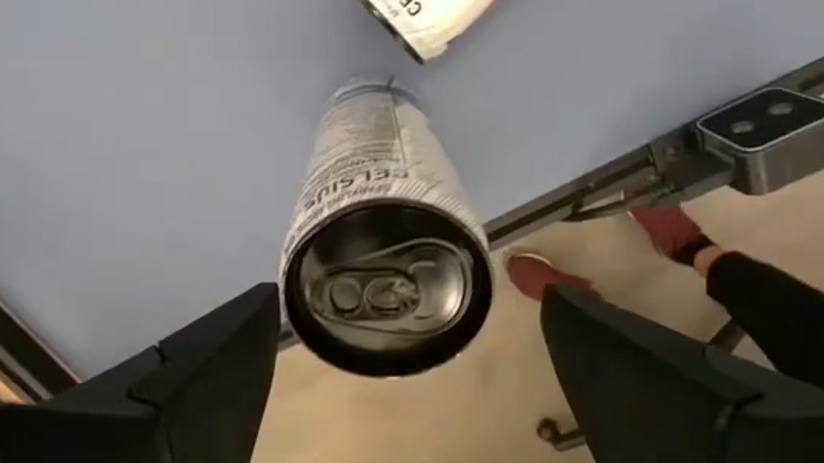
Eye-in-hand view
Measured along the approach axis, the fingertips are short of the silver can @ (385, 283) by 13 mm.
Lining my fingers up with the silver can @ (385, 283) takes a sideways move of 5 mm left.
